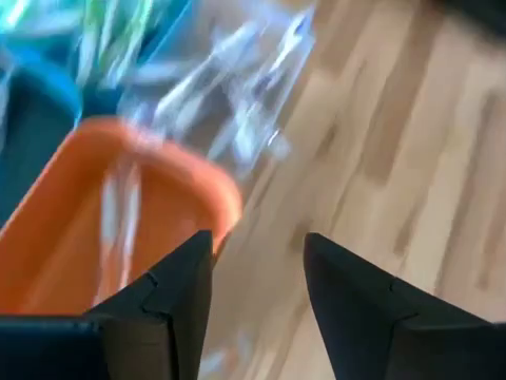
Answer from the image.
How far ahead of the fingertips, along the approach axis, is the orange bin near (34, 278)? A rough figure will do. Tell me briefly. Something like 144 millimetres.
The orange bin — how much sideways and how much up or down to line up? A rough figure will do. Tell me briefly. Roughly 172 millimetres to the left and 108 millimetres down.
